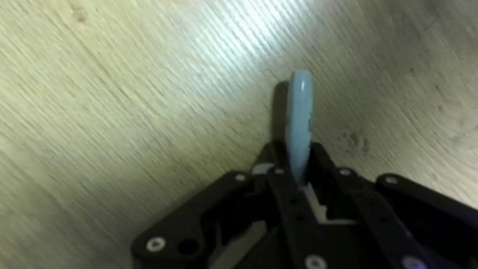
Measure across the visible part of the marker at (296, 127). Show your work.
Physical span ~ 1.4 cm
Opposite edges: (285, 127), (310, 128)
Span in pixels = sqrt((310 - 285)**2 + (128 - 127)**2) = 25 px
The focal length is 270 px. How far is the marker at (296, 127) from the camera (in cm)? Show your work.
Distance = focal length * physical span / span in pixels = 270 * 1.4 / 25 = 15.1 cm
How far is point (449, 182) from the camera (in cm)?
20.2
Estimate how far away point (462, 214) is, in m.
0.098
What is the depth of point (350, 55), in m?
0.179
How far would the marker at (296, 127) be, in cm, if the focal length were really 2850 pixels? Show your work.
Distance = focal length * physical span / span in pixels = 2850 * 1.4 / 25 = 159.6 cm
